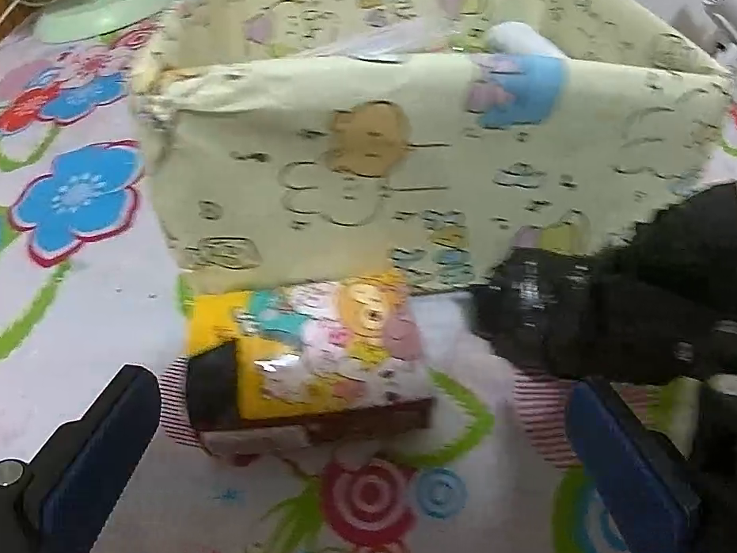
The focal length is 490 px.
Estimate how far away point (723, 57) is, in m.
0.562
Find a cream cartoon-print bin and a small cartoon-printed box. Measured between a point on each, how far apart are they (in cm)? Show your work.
Cream cartoon-print bin: pixel (286, 169), depth ≈ 12.6 cm
Small cartoon-printed box: pixel (317, 362), depth ≈ 13.9 cm
Difference across the image ≈ 5.5 cm
Depth difference = 13.9 - 12.6 = 1.3 cm
Distance = √(difference across the image² + depth difference²) = √(5.5² + 1.3²) = 5.7 cm
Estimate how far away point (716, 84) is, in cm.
12.5
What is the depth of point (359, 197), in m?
0.137
